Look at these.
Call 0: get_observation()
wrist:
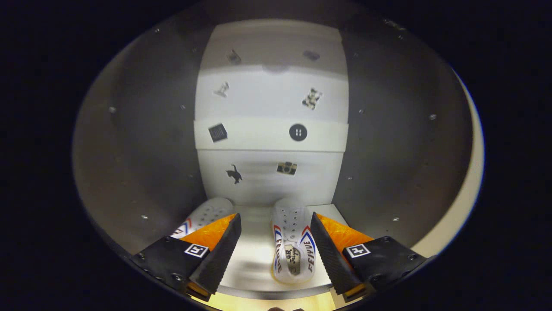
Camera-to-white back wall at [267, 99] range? 25.8 centimeters
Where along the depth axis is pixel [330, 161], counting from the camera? 31.5 centimeters
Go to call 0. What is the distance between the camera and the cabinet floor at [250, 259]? 18.5 centimeters
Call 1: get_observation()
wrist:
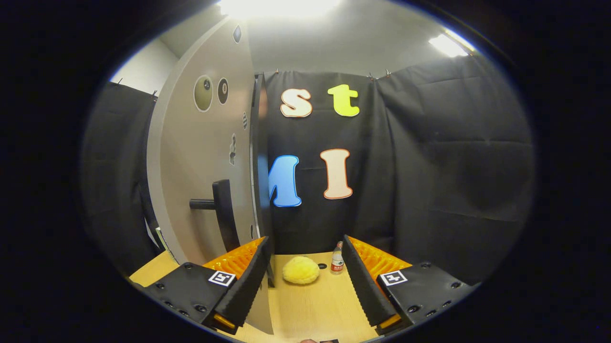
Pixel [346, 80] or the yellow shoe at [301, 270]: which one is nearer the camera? the yellow shoe at [301, 270]
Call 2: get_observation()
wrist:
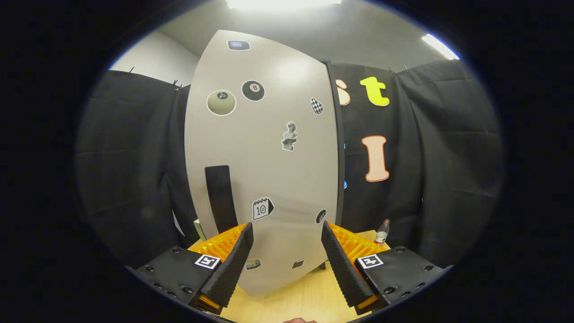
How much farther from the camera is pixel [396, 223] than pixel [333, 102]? 41.9 centimeters
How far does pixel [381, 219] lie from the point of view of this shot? 80.9 centimeters
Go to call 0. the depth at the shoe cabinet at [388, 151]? 16.7 centimeters
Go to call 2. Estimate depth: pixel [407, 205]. 76.3 centimeters
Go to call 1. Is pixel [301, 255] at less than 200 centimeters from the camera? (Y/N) Y
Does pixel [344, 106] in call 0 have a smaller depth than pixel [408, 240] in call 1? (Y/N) Y
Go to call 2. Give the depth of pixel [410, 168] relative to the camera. 75.6 centimeters
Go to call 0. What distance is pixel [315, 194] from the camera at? 34.7 centimeters
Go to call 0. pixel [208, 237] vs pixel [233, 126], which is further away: pixel [233, 126]
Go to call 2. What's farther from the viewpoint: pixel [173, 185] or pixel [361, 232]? pixel [361, 232]
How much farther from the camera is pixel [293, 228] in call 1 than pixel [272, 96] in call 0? 62.2 centimeters
